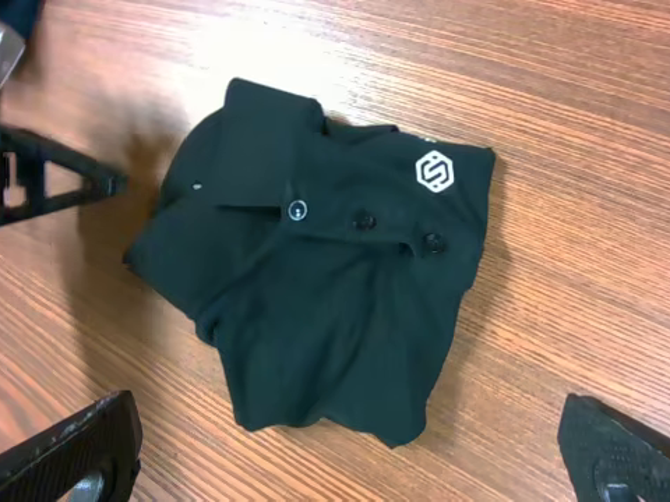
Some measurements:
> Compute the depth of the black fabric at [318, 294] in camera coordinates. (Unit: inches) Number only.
11.1
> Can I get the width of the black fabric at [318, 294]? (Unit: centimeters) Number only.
21.0
